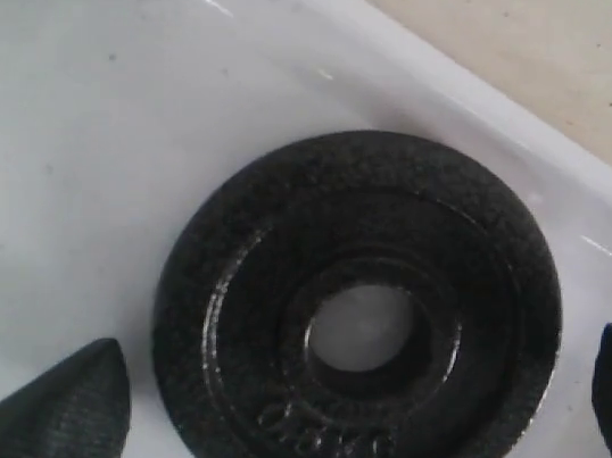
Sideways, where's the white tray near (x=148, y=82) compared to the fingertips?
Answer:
Left: 0.046 meters
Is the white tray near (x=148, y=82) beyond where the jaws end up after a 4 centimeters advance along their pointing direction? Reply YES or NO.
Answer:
NO
